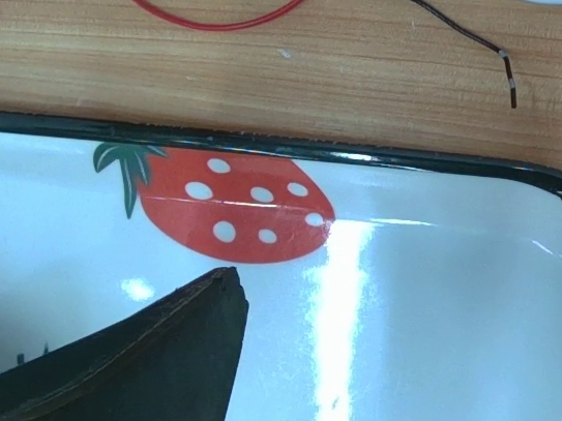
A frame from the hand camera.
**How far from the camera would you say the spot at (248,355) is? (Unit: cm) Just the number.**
22.2

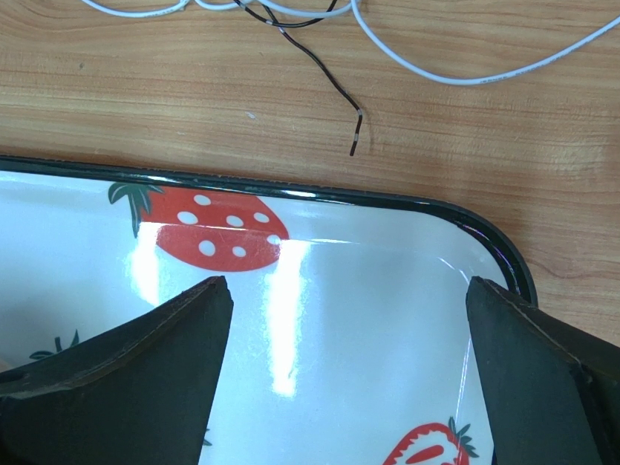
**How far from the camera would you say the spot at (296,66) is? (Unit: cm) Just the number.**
19.8

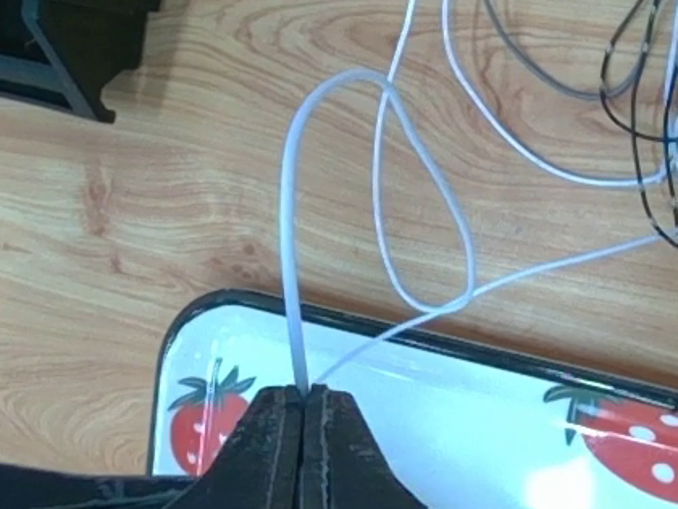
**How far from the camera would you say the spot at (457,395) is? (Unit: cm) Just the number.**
40.7

